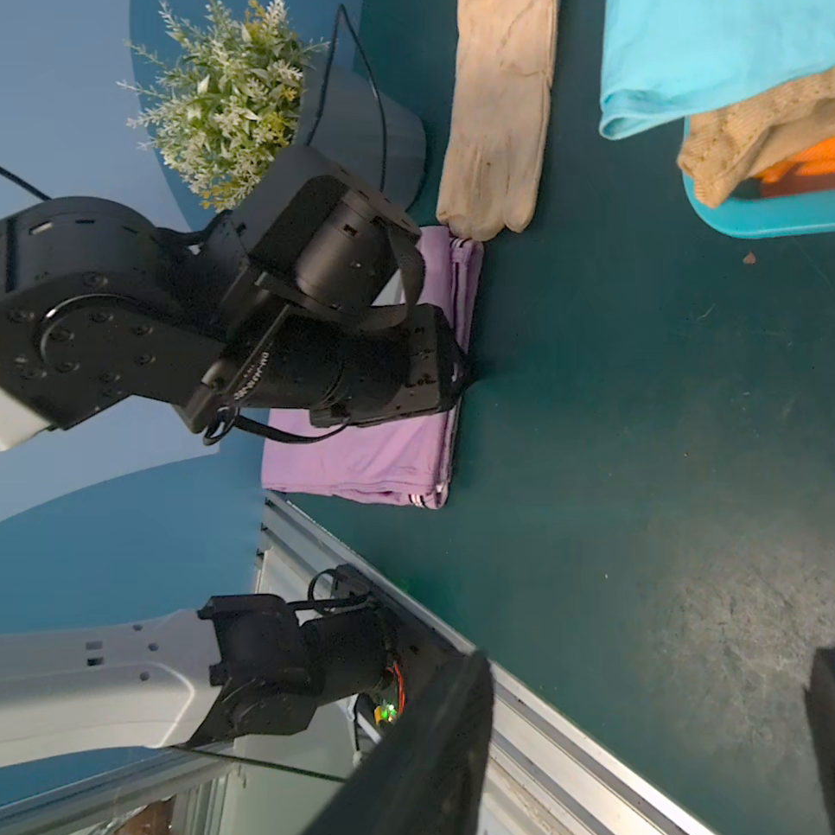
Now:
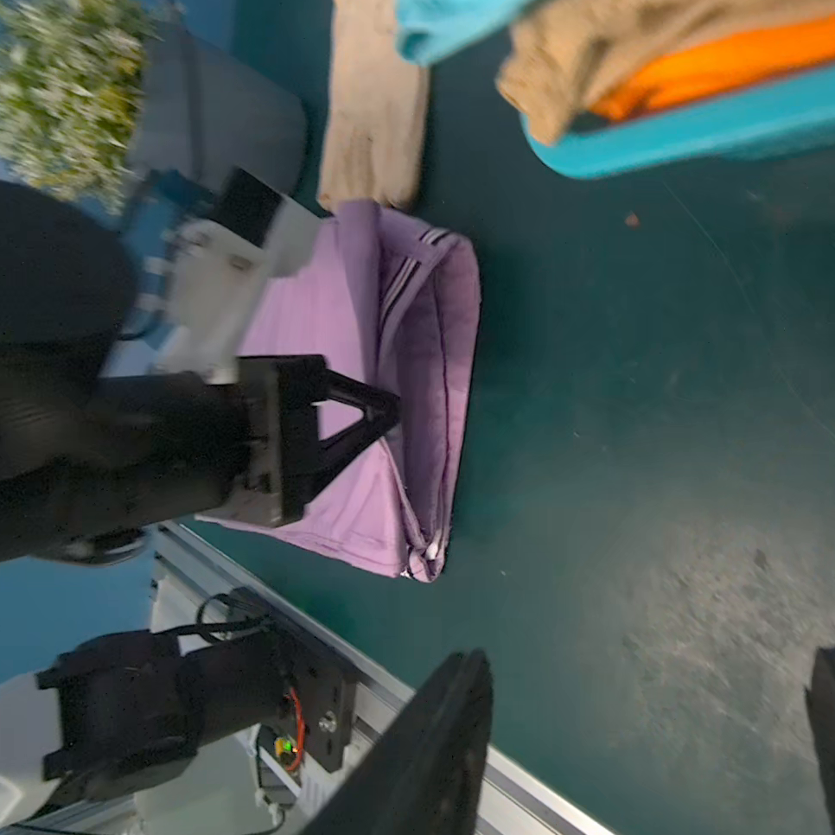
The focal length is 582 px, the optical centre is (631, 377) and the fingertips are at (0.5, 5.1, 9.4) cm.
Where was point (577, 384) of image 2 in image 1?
[688, 406]
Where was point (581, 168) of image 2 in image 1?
[741, 229]
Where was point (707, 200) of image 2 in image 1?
[828, 248]
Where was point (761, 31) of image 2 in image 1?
out of view
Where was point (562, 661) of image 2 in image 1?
[663, 663]
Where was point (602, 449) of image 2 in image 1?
[711, 468]
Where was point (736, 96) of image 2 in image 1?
out of view
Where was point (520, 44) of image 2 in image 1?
[703, 124]
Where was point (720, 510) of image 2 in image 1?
[828, 537]
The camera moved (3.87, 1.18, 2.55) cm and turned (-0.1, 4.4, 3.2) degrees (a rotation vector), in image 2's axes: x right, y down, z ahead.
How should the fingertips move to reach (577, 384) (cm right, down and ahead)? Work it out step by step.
In image 1: (688, 406)
Lens distortion: small
Corrected for the turn = (688, 406) rotated by (0.1, -4.4, -3.2) degrees = (645, 403)
Parallax in x = 645 - 577 = 68 px
Pixels from centre = 645 - 631 = 14 px
Depth = (focal length · move right - pixels from centre · move ahead) / parallax = (582 · 3.87 - 14 · 2.55) / 68 = (2252.34 - 35.7) / 68 = 2216.64 / 68 = 32.6 cm
Right of the camera = (x - centre x) · depth / focal length = (577 - 631) · 32.6 / 582 = -3.0 cm
Down from the camera = (y - centre y) · depth / focal length = (384 - 377) · 32.6 / 582 = 0.4 cm
Offset = (right, down, depth) - fingertips = (-3.0, 0.4, 32.6) - (0.5, 5.1, 9.4) = (-3.5, -4.7, 23.2) cm
Between the fingers? no
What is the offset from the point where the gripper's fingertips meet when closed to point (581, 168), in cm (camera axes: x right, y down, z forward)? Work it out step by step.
In image 1: (741, 229)
Lens distortion: small
Corrected for the turn = (741, 229) rotated by (0.1, -4.4, -3.2) degrees = (687, 225)
Parallax in x = 687 - 581 = 106 px
Pixels from centre = 687 - 631 = 56 px
Depth = (focal length · move right - pixels from centre · move ahead) / parallax = (582 · 3.87 - 56 · 2.55) / 106 = (2252.34 - 142.8) / 106 = 2109.54 / 106 = 19.9 cm
Right of the camera ≈ -1.7 cm
Down from the camera ≈ -6.7 cm
Offset = (right, down, depth) - fingertips = (-1.7, -6.7, 19.9) - (0.5, 5.1, 9.4) = (-2.2, -11.8, 10.5) cm
Between the fingers? no
